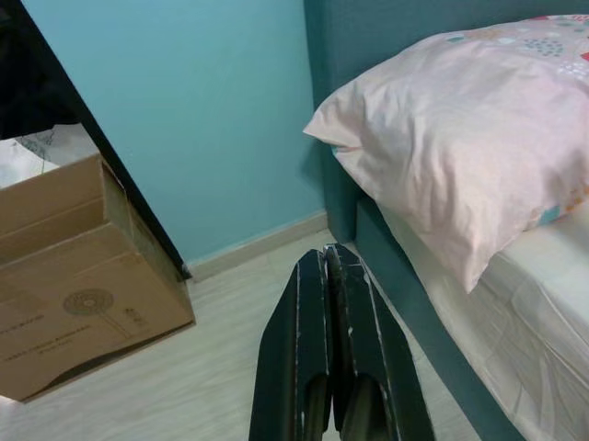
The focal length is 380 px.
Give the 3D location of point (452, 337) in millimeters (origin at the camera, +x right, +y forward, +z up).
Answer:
(256, 624, -197)

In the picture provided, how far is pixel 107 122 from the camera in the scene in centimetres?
66.7

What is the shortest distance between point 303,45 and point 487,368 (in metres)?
0.620

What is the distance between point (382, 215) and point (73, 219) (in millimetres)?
660

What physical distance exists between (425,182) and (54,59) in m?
0.573

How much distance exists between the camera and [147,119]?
2.251ft

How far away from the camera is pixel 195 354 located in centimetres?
88.1

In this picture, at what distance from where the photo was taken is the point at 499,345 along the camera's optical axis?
53.8cm

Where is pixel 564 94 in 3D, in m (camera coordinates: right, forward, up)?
(0.351, 0.496, 0.164)

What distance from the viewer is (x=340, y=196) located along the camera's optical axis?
869mm

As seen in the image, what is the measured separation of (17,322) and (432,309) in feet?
2.474

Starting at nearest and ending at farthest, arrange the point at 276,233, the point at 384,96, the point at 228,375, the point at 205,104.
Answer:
the point at 384,96
the point at 205,104
the point at 228,375
the point at 276,233

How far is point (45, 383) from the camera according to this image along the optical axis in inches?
33.00

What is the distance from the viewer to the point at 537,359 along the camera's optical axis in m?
0.478

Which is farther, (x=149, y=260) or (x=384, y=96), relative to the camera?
(x=149, y=260)

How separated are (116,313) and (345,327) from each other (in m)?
0.818

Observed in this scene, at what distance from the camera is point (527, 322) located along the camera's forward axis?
1.551 ft

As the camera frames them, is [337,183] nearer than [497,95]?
No

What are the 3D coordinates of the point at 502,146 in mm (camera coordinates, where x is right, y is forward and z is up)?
(252, 463, 89)

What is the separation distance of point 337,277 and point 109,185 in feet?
2.420

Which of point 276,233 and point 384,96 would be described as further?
point 276,233

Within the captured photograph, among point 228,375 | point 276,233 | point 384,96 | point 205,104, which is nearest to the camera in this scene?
point 384,96

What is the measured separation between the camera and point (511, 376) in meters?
0.535
